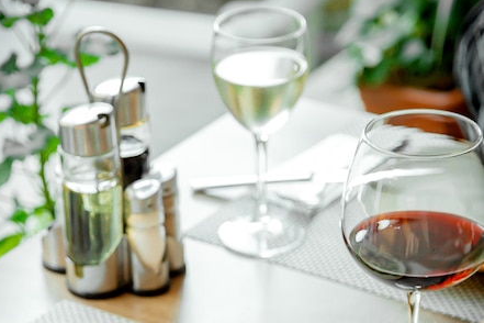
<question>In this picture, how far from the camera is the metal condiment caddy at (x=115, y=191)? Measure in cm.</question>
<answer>120.1</answer>
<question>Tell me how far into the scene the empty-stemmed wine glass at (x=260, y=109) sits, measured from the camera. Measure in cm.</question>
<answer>127.6</answer>
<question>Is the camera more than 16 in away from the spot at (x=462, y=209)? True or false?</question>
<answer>True</answer>
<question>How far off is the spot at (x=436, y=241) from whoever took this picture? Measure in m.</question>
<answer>1.004</answer>
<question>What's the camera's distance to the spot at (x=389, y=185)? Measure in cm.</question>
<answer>99.9</answer>
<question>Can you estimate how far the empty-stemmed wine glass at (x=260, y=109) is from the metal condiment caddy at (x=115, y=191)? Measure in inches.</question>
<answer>6.1</answer>
